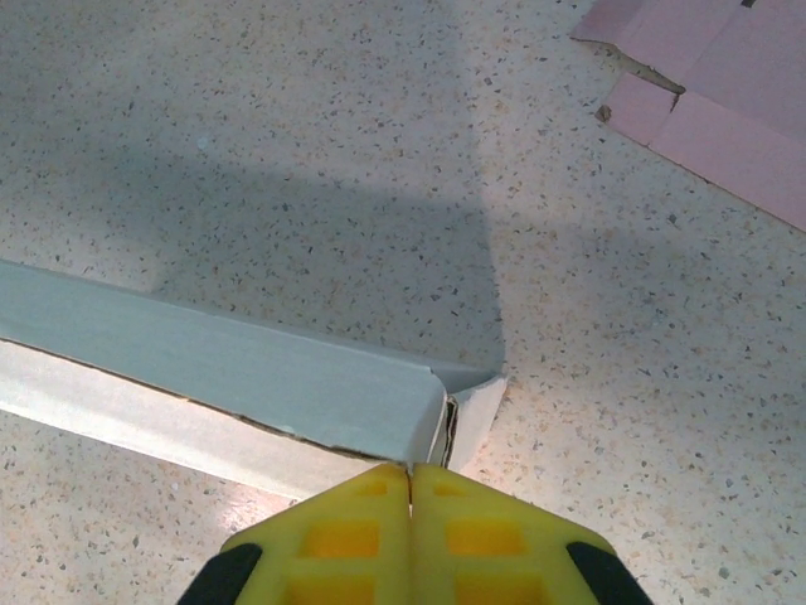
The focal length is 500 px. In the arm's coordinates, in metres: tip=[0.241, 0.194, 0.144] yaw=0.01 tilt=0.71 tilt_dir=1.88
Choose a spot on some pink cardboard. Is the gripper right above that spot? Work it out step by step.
Pink cardboard: at (734, 129)
Spot straight below the gripper: (485, 446)
Error right in the image: about 0.112 m
Error up in the image: about 0.131 m
Image right, in the arm's axes = (cos(yaw), sin(yaw)) = (cos(0.01), sin(0.01)) = (1.000, 0.010)
Image up, in the arm's axes = (-sin(yaw), cos(yaw)) = (-0.010, 1.000)
Move = error right * image right + error up * image up = 0.112 * (1.000, 0.010) + 0.131 * (-0.010, 1.000) = (0.111, 0.132) m
New position = tip + move = (0.241, 0.194) + (0.111, 0.132) = (0.352, 0.326) m
Length of the move = sqrt(0.111^2 + 0.132^2) = 0.172 m
Lined up (within 0.02 m)? 0.172 >= 0.02, so no
